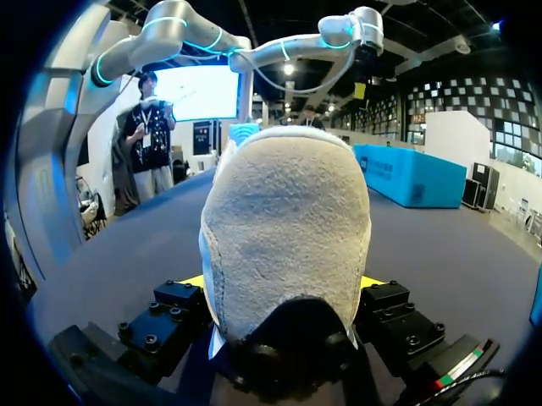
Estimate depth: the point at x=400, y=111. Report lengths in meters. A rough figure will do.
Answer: 4.57 m.
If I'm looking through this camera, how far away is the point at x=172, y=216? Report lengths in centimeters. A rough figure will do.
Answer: 28 cm.
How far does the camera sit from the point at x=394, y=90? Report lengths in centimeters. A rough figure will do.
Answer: 448 cm.
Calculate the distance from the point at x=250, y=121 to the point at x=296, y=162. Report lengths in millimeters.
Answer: 3686 mm.
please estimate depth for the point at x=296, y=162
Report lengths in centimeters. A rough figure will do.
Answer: 6 cm.
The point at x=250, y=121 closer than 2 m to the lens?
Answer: No.
